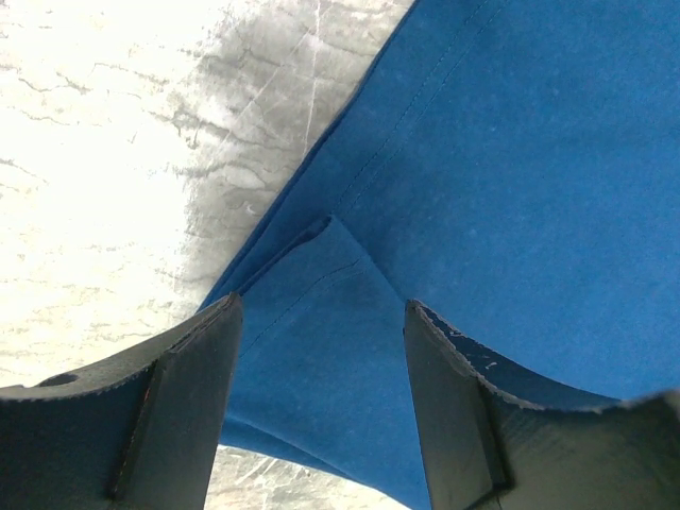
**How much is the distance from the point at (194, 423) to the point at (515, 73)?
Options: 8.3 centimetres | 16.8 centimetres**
16.8 centimetres

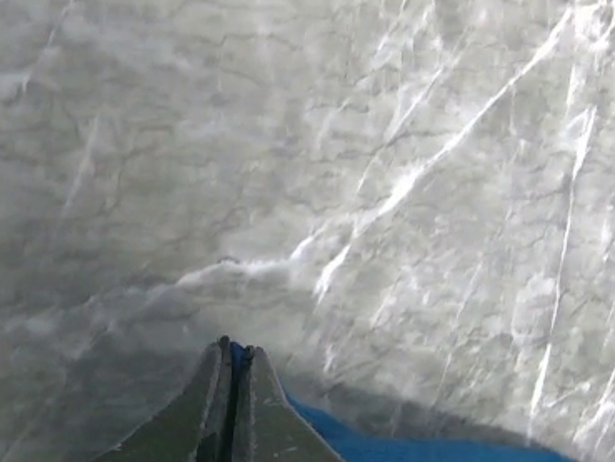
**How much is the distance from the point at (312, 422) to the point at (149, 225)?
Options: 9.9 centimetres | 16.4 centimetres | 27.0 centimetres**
9.9 centimetres

